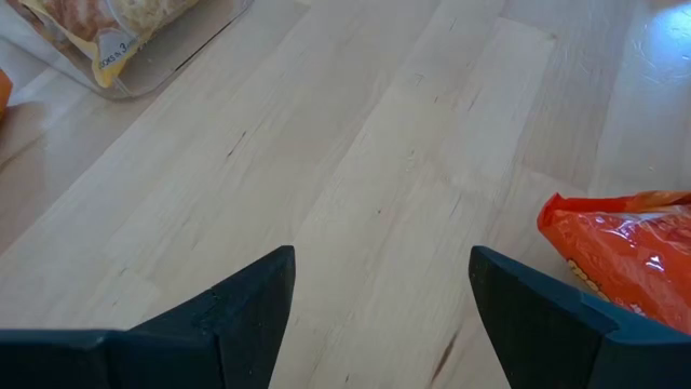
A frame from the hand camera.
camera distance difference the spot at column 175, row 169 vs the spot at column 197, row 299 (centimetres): 15.2
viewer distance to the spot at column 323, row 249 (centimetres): 19.8
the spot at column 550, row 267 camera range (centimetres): 19.2
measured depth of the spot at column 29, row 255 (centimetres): 19.7
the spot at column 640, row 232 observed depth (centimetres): 15.5
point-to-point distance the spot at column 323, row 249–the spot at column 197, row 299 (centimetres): 13.0
